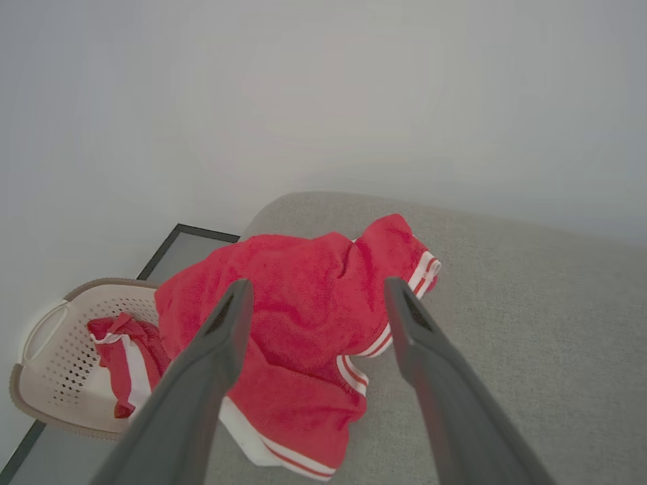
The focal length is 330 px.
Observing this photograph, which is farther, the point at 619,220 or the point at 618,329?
the point at 619,220

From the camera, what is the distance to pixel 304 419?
22.8cm

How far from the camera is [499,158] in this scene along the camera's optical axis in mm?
479

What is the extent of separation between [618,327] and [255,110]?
56.5 centimetres

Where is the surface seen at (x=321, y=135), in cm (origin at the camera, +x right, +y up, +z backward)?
(-0.5, 18.2, -55.5)

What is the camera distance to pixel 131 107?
615 millimetres

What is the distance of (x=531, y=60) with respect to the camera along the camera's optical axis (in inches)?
14.88

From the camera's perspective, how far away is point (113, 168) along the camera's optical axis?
0.617 metres

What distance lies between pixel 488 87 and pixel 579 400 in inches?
14.14

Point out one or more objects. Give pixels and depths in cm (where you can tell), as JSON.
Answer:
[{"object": "garment", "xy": [311, 350], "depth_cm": 25.2}, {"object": "beige perforated basket", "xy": [51, 377]}]

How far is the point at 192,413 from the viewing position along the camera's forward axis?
6.4 cm

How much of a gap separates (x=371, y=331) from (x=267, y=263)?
0.109m

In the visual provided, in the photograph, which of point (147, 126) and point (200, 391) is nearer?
point (200, 391)

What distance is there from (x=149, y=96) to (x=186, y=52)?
14.9 cm

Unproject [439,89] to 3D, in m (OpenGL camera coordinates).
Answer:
(0.154, 0.206, -0.437)

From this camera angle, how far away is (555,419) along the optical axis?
0.842ft

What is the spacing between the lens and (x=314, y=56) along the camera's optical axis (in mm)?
460

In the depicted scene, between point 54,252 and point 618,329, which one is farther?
point 54,252
